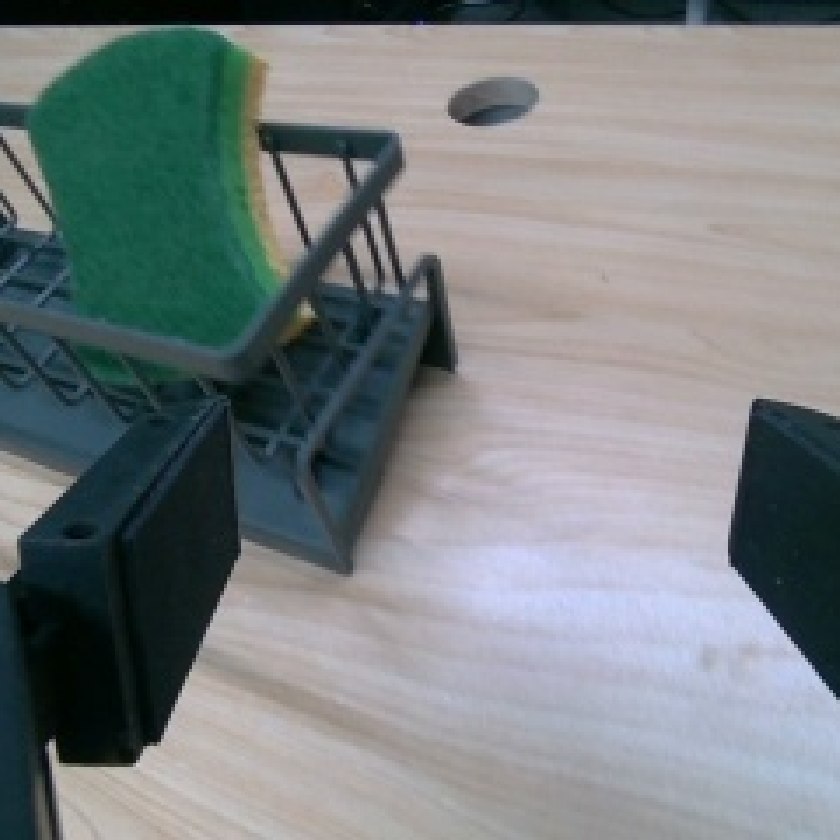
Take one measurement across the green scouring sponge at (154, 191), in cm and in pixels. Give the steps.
True span ~ 6.5 cm
Edges: (54, 202), (259, 181)
Span in the image = sqrt((259 - 54)**2 + (202 - 181)**2) = 206 px
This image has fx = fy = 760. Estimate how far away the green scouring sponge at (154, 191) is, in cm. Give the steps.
Distance = focal length * true span / span in the image = 760 * 6.5 / 206 = 24.0 cm
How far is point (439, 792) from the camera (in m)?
0.206
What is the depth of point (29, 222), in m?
0.429
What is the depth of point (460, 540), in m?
0.251
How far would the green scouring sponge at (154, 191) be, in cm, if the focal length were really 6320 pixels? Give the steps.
Distance = focal length * true span / span in the image = 6320 * 6.5 / 206 = 199.4 cm
